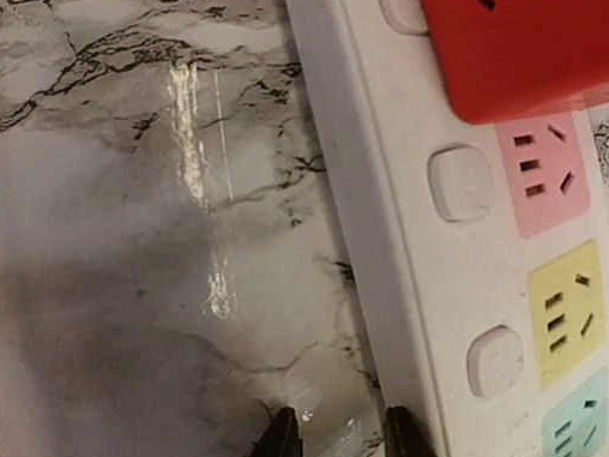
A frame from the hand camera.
depth reading for the spot at pixel (326,181)	10.3 centimeters
true distance the spot at pixel (38,281) to the spot at pixel (504,302)	10.7 centimeters
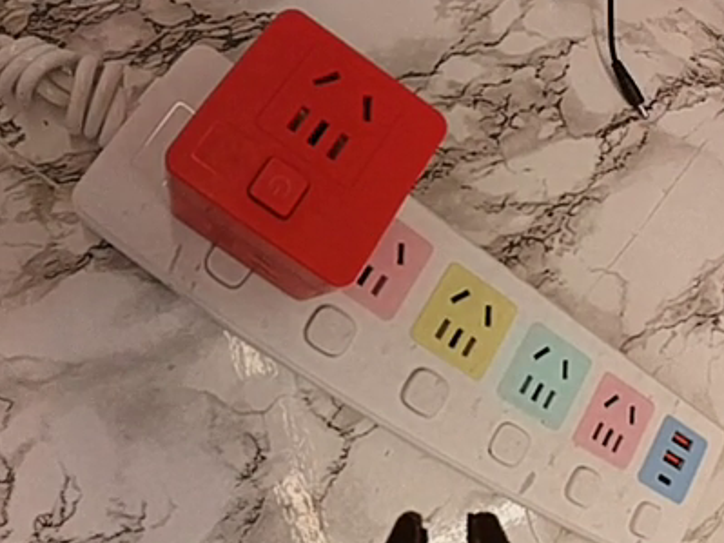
depth reading for the spot at pixel (519,217)	27.2 centimeters
true distance the spot at pixel (338,409) to the spot at pixel (331,135)	12.3 centimeters
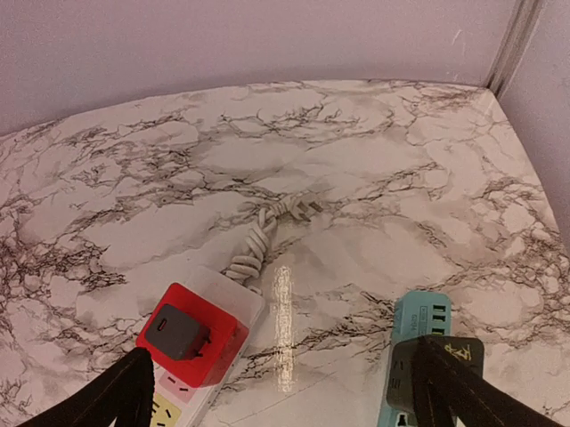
depth reading for the spot at pixel (326,174)	36.4 centimeters
true distance the spot at pixel (446,173) to the spot at pixel (397,31)	23.2 centimeters
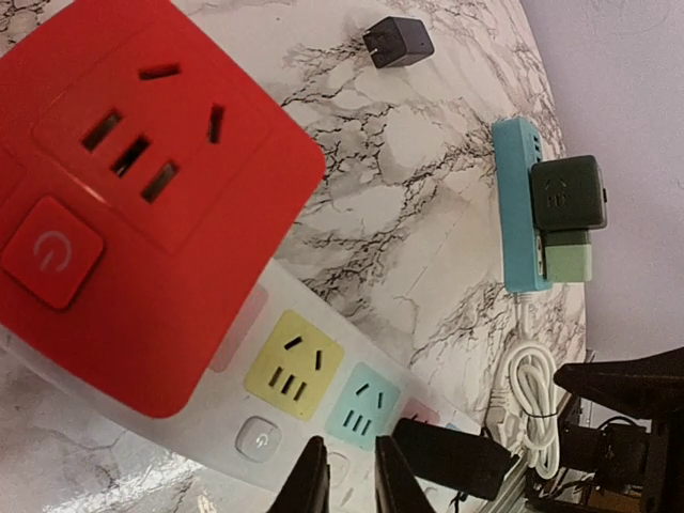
depth reading for the spot at pixel (526,498)	35.3 centimeters
true distance the spot at pixel (180,89) to the spot at pixel (612,452)	51.8 centimeters
